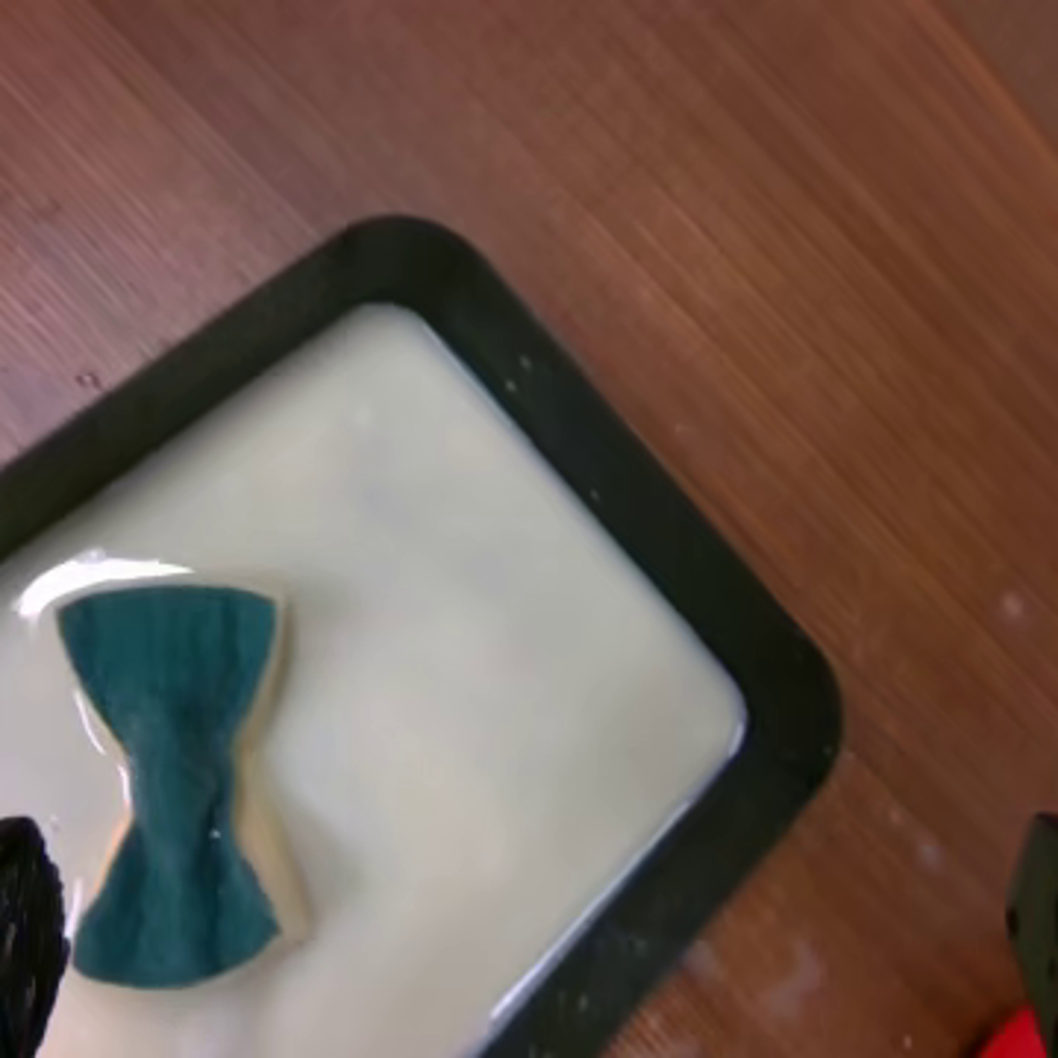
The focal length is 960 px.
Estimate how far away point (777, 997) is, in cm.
27.4
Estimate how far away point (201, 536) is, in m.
0.251
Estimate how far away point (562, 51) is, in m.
0.321
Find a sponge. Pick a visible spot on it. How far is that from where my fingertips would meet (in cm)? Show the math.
Where the fingertips would meet: pixel (527, 871), depth ~ 9.5 cm
Sponge: pixel (171, 645), depth ~ 21.3 cm
Forward = object depth - fingertip depth = 21.3 - 9.5 = 11.8 cm
Right of the fingertips ~ -8.1 cm
Down from the fingertips ~ -0.9 cm
Total distance = sqrt(forward**2 + right**2 + down**2) = sqrt(11.8**2 + (-8.1)**2 + (-0.9)**2) = 14.3 cm
